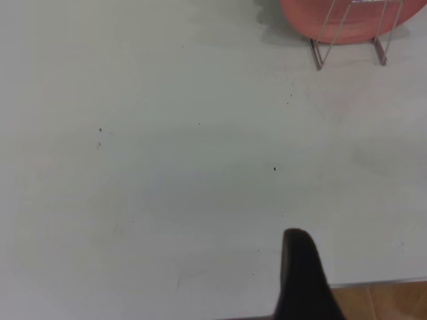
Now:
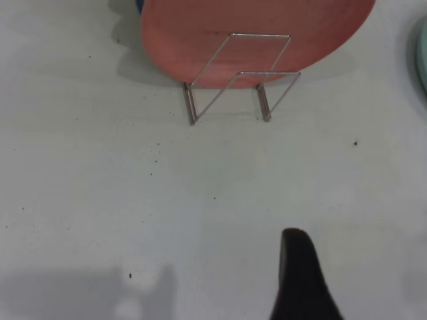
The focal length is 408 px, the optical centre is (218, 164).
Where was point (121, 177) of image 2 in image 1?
[267, 104]
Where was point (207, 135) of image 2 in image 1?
[331, 75]
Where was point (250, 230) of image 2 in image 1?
[373, 137]
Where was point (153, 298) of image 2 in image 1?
[297, 181]
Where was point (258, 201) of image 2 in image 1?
[378, 117]
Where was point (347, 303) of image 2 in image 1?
out of view
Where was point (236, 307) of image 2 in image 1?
[366, 189]
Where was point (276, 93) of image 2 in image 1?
[387, 44]
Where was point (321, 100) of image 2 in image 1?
out of view
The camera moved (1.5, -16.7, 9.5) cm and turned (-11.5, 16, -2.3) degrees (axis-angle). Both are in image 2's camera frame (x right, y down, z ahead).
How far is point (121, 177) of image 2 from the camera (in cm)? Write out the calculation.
In image 1: (267, 104)
Lens distortion: small
With the camera's turn undone = (267, 104) rotated by (11.5, -16, 2.3) degrees = (156, 15)
Parallax in y = 15 - 177 = -162 px
Pixels from centre = 15 - 164 = -149 px
Depth = (focal length · move down - pixels from centre · move ahead) / parallax = (408 · (-16.7) - (-149) · 9.5) / (-162) = (-6813.6 - (-1415.5)) / (-162) = -5398.1 / (-162) = 33.3 cm
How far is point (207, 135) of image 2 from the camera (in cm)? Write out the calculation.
In image 1: (331, 75)
Lens distortion: small
With the camera's turn undone = (331, 75) rotated by (11.5, -16, 2.3) degrees = (223, -8)
Parallax in y = -8 - 135 = -143 px
Pixels from centre = -8 - 164 = -172 px
Depth = (focal length · move down - pixels from centre · move ahead) / parallax = (408 · (-16.7) - (-172) · 9.5) / (-143) = (-6813.6 - (-1634)) / (-143) = -5179.6 / (-143) = 36.2 cm
